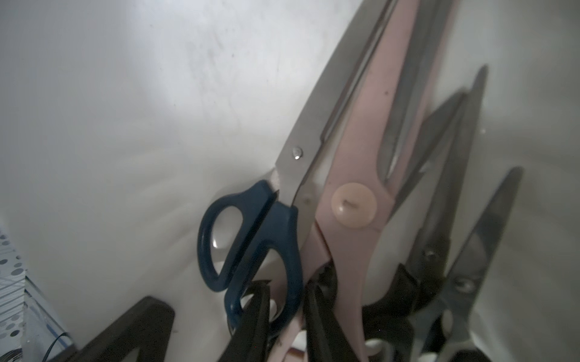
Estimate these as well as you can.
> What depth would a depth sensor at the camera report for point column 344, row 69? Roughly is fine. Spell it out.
seven centimetres
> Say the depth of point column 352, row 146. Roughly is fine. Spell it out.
eight centimetres
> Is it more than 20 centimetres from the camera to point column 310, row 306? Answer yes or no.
no
